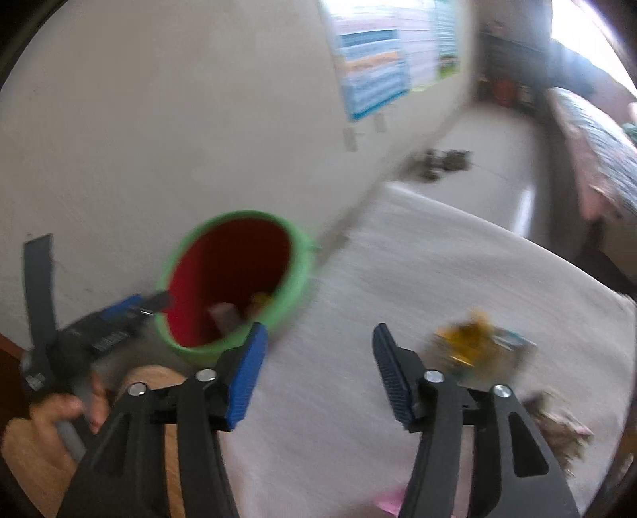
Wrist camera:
What is the distance between the camera and the surface at column 153, row 342? -> ~48.3cm
What is the distance between the camera and the surface at column 389, row 471? -> ~16.2cm
What is the distance between the camera and the surface at column 517, row 177? -> ~87.1cm
What is the distance between the camera and the surface at column 270, row 246? -> ~37.7cm
What is the distance between the camera and the surface at column 494, row 97? -> ~134.0cm
What is the distance between the camera and the surface at column 511, row 193? -> ~82.8cm
Report the depth value at the surface at column 265, row 212. -> ~35.2cm
